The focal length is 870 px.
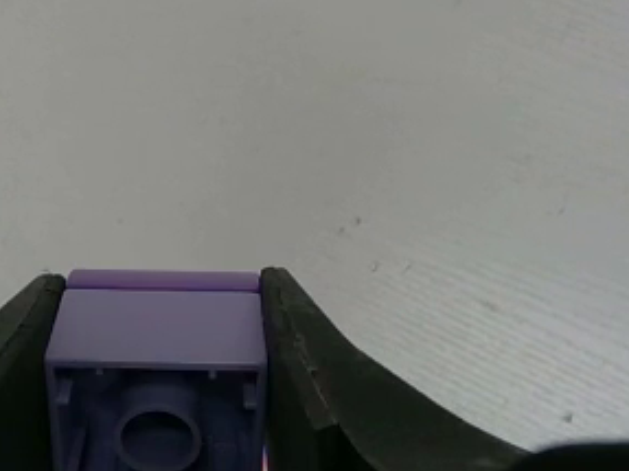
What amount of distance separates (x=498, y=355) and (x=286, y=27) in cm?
15.8

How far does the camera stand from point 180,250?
0.346 metres

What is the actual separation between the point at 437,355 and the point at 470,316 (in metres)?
0.019

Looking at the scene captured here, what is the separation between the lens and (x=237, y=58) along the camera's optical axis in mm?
365

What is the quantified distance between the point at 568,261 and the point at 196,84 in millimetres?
163

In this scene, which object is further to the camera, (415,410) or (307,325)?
(307,325)

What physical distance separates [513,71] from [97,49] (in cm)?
17.6

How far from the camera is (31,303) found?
0.400ft

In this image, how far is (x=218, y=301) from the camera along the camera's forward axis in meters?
0.135

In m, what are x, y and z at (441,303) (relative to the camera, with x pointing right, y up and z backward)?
(0.046, -0.025, -0.336)

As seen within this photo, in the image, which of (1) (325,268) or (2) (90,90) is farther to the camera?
(2) (90,90)

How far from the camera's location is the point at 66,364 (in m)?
0.120

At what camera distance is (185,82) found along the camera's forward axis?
1.194 feet

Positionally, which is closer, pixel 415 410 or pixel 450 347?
pixel 415 410

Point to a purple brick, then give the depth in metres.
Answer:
[152,404], 0.123 metres

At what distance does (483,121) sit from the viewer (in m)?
0.353

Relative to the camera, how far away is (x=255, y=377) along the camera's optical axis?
0.127 metres

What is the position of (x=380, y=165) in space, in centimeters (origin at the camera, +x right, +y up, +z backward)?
(2.5, 2.8, -35.0)
